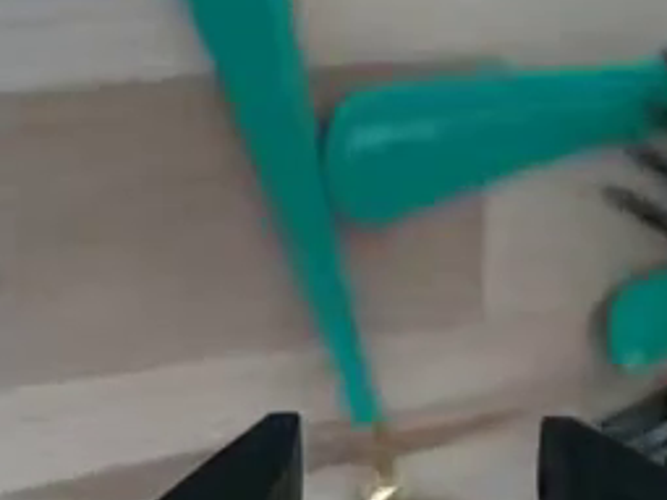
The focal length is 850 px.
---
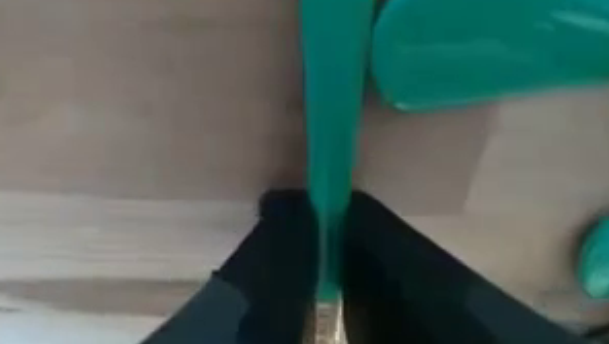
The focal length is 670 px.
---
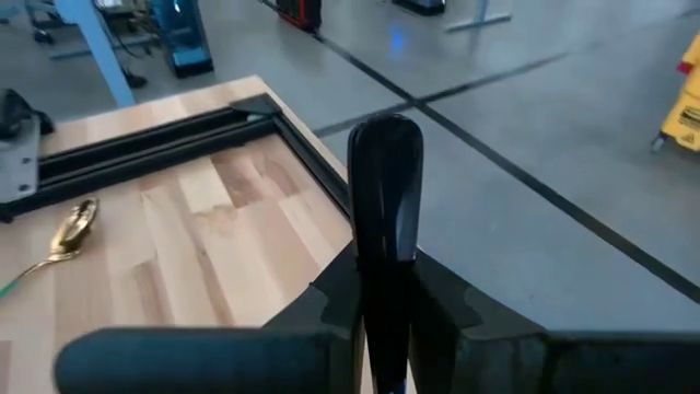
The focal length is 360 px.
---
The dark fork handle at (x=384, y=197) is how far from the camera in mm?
Looks like 77 mm.

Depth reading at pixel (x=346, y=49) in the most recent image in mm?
The depth is 2531 mm.

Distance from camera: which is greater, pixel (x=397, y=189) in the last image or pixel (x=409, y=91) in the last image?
The more distant is pixel (x=409, y=91) in the last image.

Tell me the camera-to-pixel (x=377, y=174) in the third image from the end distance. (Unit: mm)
Estimated at 124 mm.

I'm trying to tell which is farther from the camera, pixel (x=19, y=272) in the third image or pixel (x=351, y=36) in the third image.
I think pixel (x=351, y=36) in the third image.

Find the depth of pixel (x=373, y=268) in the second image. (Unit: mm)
It's roughly 84 mm from the lens.

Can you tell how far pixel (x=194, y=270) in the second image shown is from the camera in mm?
It's 99 mm away.

